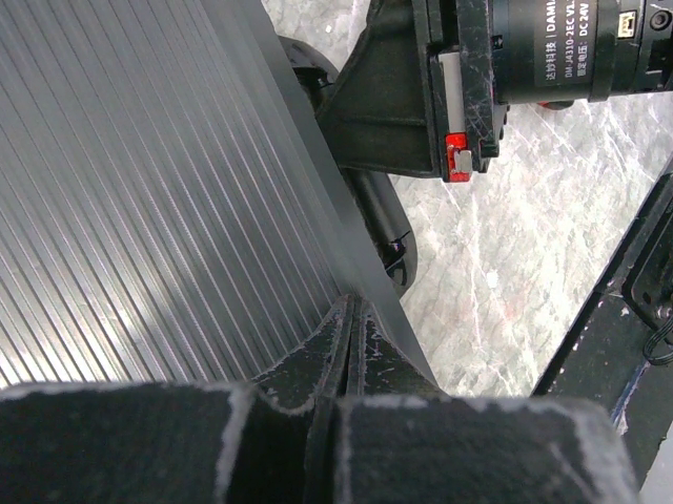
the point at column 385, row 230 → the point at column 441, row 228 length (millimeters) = 54
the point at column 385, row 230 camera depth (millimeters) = 240
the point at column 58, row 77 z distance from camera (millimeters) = 132
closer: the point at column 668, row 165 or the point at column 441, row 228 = point at column 441, row 228
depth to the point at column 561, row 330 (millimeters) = 302
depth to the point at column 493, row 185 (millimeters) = 291
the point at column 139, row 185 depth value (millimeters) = 137
